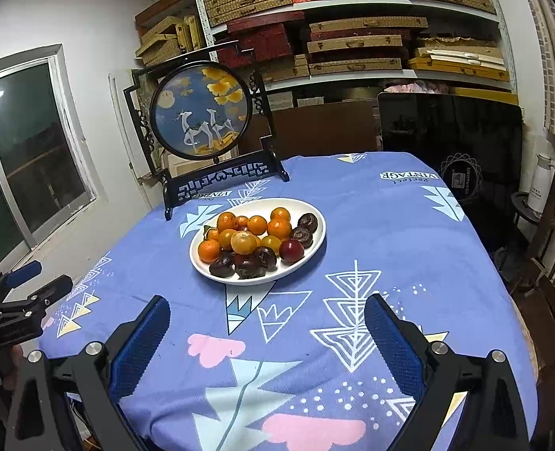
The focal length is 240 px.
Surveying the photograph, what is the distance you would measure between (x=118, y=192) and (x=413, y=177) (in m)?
1.651

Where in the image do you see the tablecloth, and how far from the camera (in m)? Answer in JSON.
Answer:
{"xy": [345, 216], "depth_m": 0.501}

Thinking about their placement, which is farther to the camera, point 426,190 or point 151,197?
point 151,197

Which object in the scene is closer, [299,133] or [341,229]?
[341,229]

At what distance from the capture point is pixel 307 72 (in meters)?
1.183

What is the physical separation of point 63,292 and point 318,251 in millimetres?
383

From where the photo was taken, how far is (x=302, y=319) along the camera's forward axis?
30.8 cm

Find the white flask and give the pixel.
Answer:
(539, 185)

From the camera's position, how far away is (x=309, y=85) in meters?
1.292

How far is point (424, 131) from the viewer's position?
107.5 centimetres

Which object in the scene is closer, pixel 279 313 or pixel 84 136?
pixel 279 313

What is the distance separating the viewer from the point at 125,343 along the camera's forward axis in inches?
2.65

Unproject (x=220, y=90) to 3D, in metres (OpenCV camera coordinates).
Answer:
(-0.164, -0.402, 0.628)

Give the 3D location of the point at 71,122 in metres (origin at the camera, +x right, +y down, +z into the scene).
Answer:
(-1.267, -0.653, 1.003)

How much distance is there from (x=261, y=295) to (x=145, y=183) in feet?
5.318

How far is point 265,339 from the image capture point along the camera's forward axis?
0.291m

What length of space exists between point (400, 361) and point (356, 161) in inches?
30.09

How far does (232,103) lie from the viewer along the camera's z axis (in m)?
0.657

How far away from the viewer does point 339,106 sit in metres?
1.234
